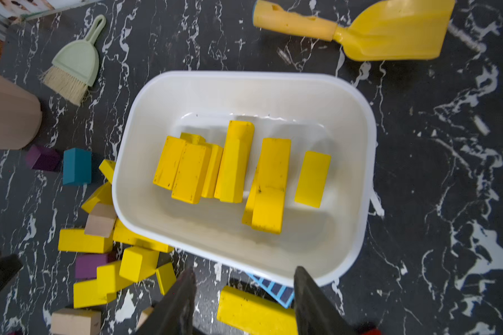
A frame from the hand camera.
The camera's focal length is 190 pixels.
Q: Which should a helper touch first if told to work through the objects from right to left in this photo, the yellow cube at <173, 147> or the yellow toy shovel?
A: the yellow toy shovel
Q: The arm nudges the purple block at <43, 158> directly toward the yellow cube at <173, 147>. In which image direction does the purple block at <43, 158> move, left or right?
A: right
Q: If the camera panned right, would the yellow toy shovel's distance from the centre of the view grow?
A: no
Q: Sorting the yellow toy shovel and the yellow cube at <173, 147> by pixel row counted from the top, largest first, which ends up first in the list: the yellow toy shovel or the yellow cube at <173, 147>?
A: the yellow cube
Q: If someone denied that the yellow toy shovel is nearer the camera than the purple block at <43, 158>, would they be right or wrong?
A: wrong
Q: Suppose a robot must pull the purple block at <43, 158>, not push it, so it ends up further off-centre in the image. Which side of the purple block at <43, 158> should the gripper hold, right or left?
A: left
